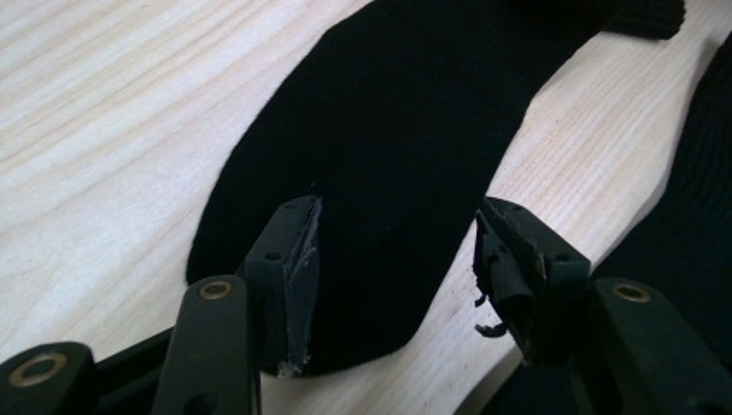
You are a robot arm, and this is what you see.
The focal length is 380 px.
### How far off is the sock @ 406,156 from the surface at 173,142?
77 millimetres

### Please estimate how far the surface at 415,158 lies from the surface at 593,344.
81 millimetres

